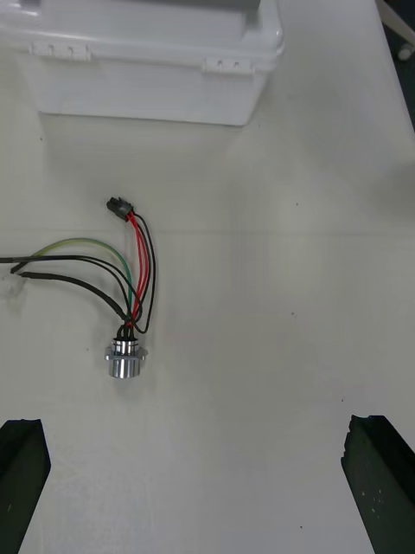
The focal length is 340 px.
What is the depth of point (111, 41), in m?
0.27
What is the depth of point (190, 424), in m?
0.28
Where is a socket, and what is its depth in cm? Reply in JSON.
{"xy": [125, 358], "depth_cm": 27.9}
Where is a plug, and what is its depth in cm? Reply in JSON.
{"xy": [118, 209], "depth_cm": 33.1}
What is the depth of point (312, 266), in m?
0.35
